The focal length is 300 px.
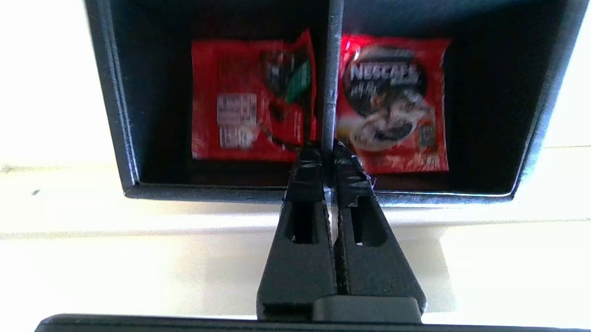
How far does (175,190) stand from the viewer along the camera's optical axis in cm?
14.2

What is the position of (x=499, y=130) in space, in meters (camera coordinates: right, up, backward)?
(0.106, 0.019, -0.155)

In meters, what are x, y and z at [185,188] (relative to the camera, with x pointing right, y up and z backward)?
(-0.054, -0.010, -0.142)

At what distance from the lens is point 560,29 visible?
125 millimetres

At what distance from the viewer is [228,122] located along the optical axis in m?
0.178

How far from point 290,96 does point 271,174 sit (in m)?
0.049

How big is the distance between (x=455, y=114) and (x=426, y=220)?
0.070 metres

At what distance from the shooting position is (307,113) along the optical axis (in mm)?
176

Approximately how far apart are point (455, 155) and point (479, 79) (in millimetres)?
46

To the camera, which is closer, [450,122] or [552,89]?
[552,89]

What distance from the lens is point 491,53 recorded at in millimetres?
159

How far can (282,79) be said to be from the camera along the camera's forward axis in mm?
176

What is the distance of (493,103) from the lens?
0.520 ft

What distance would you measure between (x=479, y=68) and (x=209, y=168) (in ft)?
0.533

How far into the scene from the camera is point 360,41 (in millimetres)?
176

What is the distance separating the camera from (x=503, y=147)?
15.2cm

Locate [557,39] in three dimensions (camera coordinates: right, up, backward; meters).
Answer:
(0.112, 0.055, -0.127)

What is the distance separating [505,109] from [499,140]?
0.016 metres

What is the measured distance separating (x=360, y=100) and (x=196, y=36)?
10.4 centimetres
